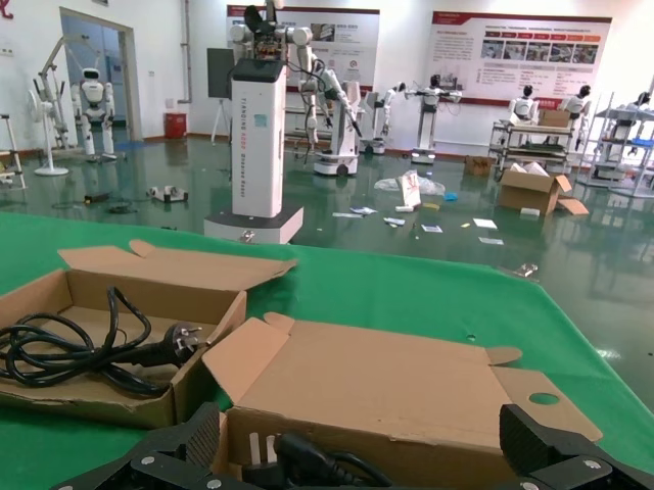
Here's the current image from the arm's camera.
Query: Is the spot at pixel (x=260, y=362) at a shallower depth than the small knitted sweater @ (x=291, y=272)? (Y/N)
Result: I can't see the small knitted sweater here.
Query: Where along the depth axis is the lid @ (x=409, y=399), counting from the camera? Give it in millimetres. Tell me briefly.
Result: It's 348 millimeters away.
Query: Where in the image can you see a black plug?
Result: (x=296, y=453)
